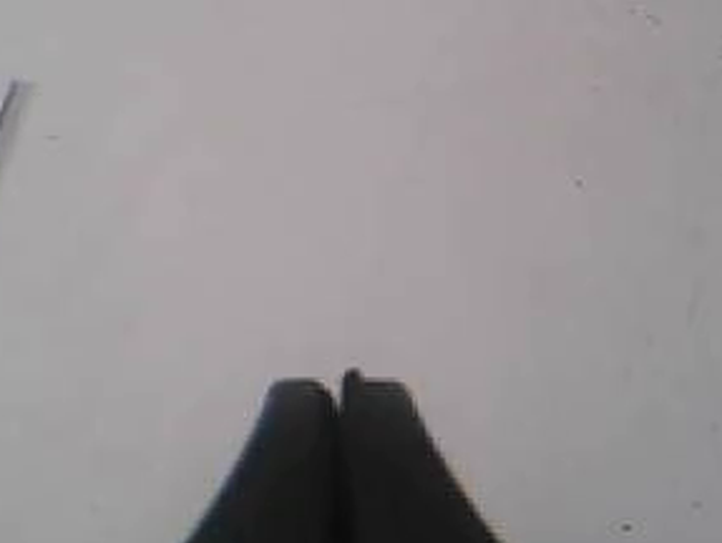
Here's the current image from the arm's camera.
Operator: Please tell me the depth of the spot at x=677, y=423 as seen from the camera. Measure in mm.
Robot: 272 millimeters
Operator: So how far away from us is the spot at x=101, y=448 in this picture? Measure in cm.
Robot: 26.3 centimeters
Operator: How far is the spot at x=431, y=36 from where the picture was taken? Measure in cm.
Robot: 35.2 centimeters
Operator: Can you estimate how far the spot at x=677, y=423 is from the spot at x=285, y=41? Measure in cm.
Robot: 15.3 centimeters
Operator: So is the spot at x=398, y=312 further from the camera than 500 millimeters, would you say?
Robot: nope
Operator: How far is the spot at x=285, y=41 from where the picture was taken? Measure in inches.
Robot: 13.7 inches
